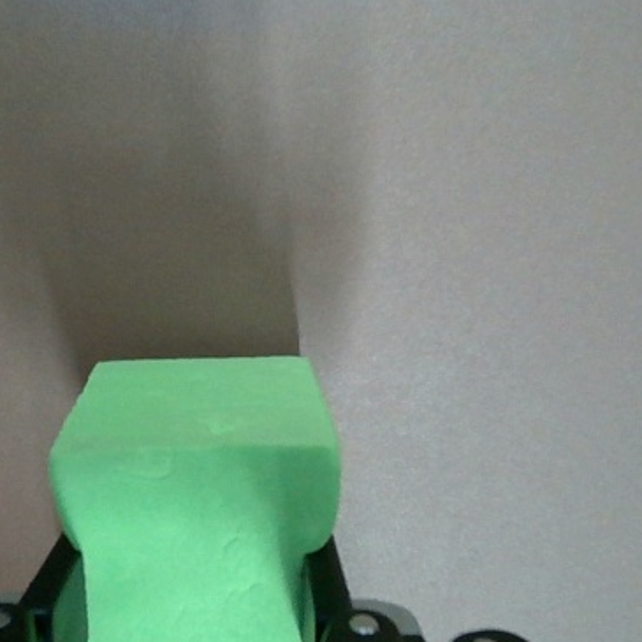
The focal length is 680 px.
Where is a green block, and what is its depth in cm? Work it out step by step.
Location: (194, 470)
Edge pixels: (67, 532), (333, 524)
Span in the image = √((333 − 67)² + (532 − 524)²) = 266 px
True span ≈ 5.4 cm
Distance = focal length × true span ÷ span in the image = 680 × 5.4 ÷ 266 = 13.8 cm
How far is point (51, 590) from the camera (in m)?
0.129
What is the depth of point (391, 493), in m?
0.216
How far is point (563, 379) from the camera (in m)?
0.203
